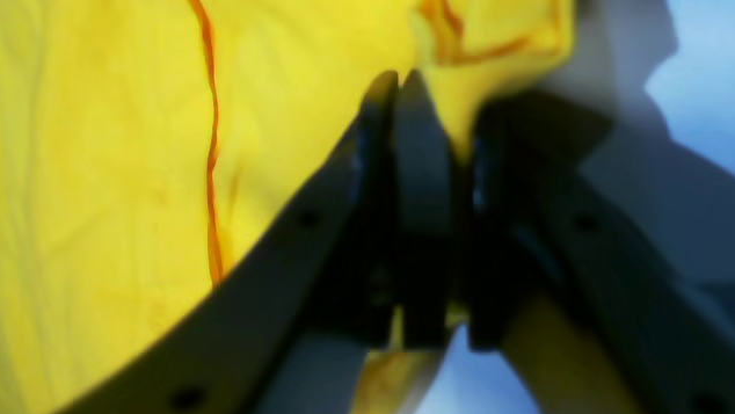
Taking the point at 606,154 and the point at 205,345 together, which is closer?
the point at 205,345

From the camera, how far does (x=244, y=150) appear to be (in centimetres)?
15.7

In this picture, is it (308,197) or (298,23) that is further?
(298,23)

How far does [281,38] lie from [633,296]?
97 millimetres

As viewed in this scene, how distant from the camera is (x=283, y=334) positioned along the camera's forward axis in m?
0.069

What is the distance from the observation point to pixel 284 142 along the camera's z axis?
14.7cm

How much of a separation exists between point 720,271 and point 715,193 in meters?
0.013

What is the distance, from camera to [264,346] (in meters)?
0.067

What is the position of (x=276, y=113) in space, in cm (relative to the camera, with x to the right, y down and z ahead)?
(-2.0, -2.1, 14.6)

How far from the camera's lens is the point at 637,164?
9.6 centimetres

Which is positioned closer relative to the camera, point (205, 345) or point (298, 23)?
point (205, 345)

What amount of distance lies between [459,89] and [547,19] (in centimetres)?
1.7

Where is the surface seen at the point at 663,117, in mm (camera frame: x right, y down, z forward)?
(45, -14, 91)

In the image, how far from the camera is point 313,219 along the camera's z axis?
87 mm

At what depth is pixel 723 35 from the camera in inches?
3.21

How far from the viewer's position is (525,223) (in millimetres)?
84

